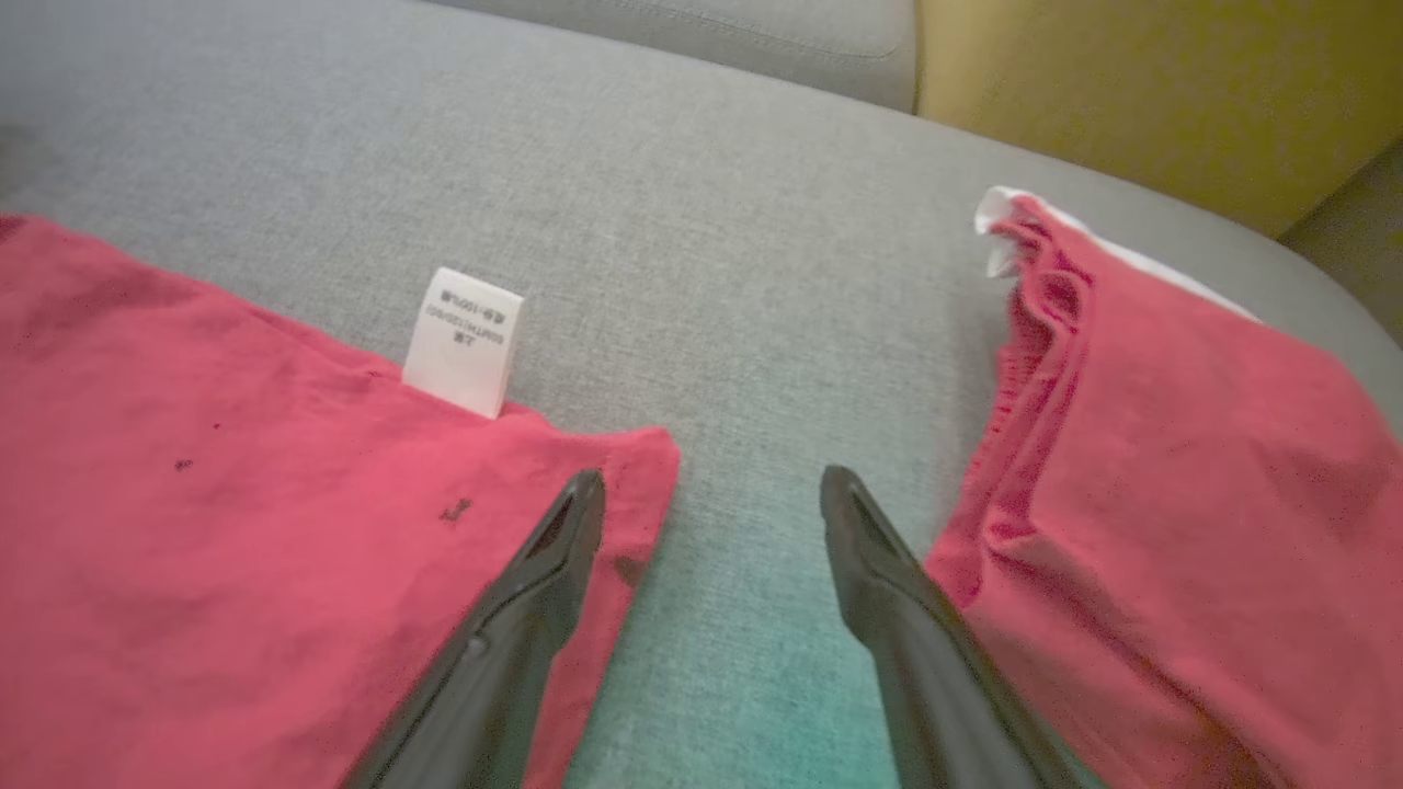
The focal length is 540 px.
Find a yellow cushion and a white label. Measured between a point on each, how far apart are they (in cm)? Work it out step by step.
Yellow cushion: at (1150, 88), depth ≈ 34.8 cm
White label: at (465, 339), depth ≈ 13.4 cm
Gap across the image ≈ 41.8 cm
Depth gap = 34.8 − 13.4 = 21.4 cm
Straight-line distance = √(gap across the image² + depth gap²) = √(41.8² + 21.4²) = 47.0 cm
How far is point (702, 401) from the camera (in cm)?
15.9
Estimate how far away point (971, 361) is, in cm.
18.4
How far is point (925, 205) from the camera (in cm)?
23.4
